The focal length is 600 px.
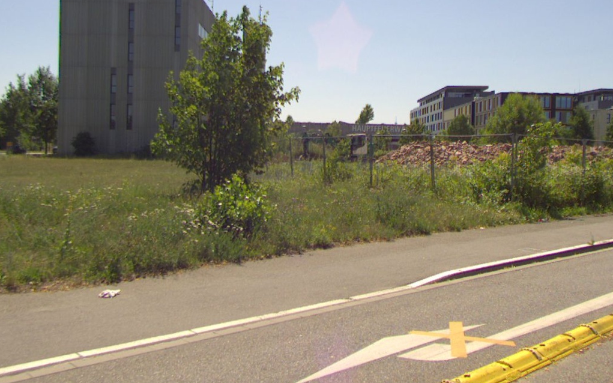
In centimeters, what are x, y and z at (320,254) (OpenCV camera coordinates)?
(20, 87, 879)

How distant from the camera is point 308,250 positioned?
352 inches

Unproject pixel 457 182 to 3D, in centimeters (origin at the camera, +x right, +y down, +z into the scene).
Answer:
(448, -26, 1777)

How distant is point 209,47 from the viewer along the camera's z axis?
1691 cm

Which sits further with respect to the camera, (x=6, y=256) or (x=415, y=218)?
(x=415, y=218)

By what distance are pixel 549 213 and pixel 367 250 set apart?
277 inches

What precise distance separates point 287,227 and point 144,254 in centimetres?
237

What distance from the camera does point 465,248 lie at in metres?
9.59

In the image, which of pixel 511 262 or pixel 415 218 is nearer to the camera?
pixel 511 262

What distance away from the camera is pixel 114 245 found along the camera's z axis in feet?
24.9

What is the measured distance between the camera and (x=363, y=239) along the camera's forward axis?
392 inches

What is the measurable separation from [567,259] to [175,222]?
587 cm

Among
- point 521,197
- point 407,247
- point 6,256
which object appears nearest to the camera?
point 6,256

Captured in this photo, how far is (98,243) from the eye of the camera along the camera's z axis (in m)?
7.17

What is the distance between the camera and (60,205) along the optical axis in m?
11.6

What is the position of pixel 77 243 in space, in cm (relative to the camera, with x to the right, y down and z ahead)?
(-308, 67, 800)

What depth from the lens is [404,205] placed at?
1263cm

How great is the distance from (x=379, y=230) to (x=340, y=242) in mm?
1070

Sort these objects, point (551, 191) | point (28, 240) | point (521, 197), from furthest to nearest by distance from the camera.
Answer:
point (551, 191), point (521, 197), point (28, 240)

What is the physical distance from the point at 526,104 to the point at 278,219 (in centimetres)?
6695

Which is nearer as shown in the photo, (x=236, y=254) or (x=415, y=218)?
(x=236, y=254)

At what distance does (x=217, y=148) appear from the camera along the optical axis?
16205mm

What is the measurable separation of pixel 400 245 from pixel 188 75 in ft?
28.2
